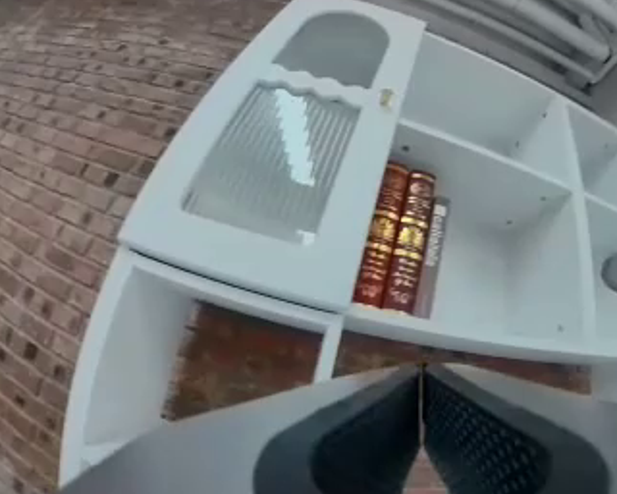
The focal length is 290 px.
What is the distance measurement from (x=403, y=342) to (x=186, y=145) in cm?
55.4

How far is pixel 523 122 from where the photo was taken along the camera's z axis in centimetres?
60.1

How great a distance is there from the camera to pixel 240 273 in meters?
0.35

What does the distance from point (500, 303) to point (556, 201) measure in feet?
0.89

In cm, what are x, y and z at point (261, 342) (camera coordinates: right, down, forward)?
(-10.2, 19.6, 62.2)

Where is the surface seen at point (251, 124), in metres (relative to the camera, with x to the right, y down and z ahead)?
(-0.090, -0.176, 0.424)

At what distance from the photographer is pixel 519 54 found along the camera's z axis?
0.95 meters

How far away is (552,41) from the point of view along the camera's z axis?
30.38 inches

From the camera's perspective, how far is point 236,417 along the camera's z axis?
0.08 meters

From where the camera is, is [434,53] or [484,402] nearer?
[484,402]

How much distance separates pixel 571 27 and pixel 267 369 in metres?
1.56

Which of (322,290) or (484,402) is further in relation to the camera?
(322,290)

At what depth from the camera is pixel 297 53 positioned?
477 mm

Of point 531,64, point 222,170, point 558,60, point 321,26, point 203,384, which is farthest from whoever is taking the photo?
point 531,64

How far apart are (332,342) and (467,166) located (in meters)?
0.39

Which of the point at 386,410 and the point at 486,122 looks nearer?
the point at 386,410

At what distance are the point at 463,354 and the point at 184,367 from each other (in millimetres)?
608

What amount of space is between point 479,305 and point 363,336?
0.27m

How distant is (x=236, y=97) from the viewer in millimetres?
434

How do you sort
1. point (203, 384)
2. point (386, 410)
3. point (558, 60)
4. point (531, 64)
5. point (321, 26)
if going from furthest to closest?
point (531, 64)
point (558, 60)
point (203, 384)
point (321, 26)
point (386, 410)

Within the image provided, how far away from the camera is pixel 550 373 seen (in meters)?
0.55

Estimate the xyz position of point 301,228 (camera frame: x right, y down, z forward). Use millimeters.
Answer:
(-9, -22, 369)

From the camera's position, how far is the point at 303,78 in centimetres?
44.4
